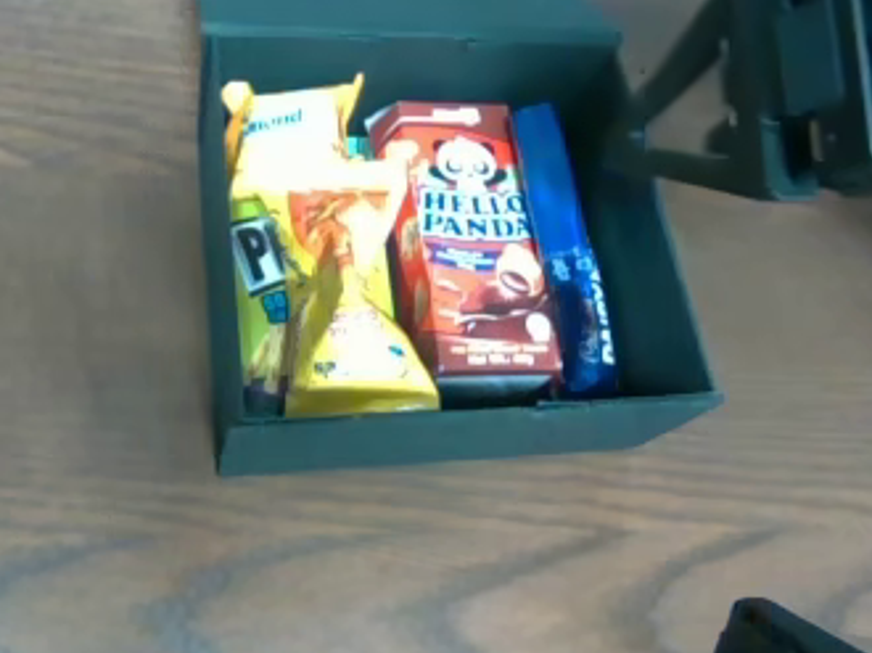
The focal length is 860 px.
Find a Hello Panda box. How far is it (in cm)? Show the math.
Pixel: (474, 302)
Edges: (397, 263), (532, 239)
Size in pixels = sqrt((532 - 397)^2 + (263 - 239)^2) = 137 px
Physical size: about 6.4 cm
Depth = focal length * physical size / size in pixels = 860 * 6.4 / 137 = 40.2 cm
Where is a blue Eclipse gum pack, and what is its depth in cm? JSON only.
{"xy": [537, 138], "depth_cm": 42.0}
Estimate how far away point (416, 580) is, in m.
0.379
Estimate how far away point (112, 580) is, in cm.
36.0
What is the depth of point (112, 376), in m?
0.393
